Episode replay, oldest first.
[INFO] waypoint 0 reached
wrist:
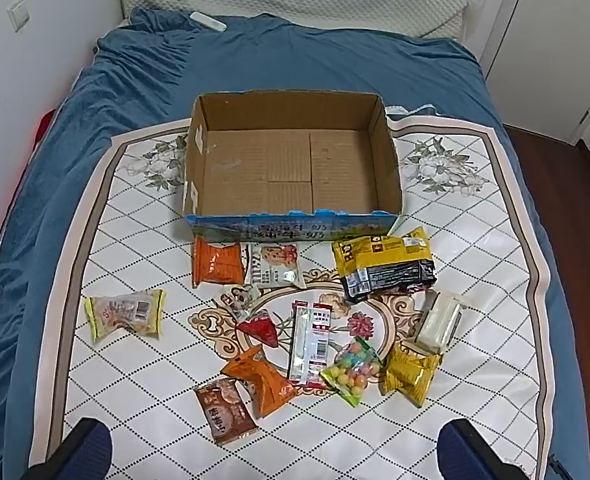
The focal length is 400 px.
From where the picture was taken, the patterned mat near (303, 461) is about 382 mm away.
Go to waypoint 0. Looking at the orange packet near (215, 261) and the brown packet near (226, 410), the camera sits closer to the brown packet.
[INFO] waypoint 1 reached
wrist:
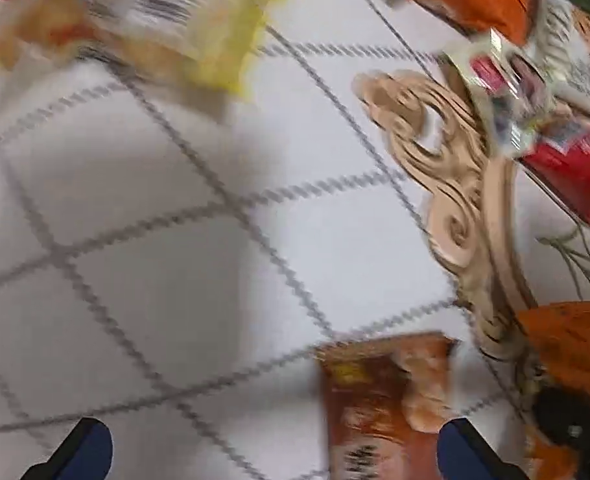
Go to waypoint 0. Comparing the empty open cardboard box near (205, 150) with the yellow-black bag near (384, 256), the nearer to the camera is the yellow-black bag.
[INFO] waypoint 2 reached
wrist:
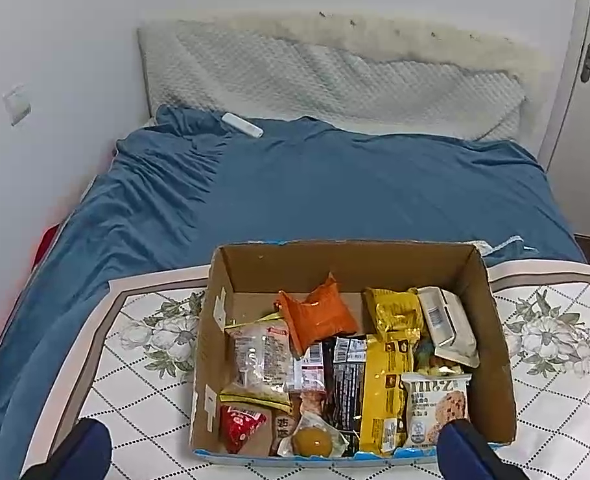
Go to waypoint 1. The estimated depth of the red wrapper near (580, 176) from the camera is 147 mm.
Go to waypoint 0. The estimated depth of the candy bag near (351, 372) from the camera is 461 mm.
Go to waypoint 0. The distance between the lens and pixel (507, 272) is 501 mm.
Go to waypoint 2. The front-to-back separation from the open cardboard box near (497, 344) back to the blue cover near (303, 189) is 765 mm.
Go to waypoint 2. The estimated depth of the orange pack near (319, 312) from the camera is 485 mm.
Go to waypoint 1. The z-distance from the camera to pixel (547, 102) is 148 mm.
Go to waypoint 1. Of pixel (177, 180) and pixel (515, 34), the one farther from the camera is pixel (515, 34).
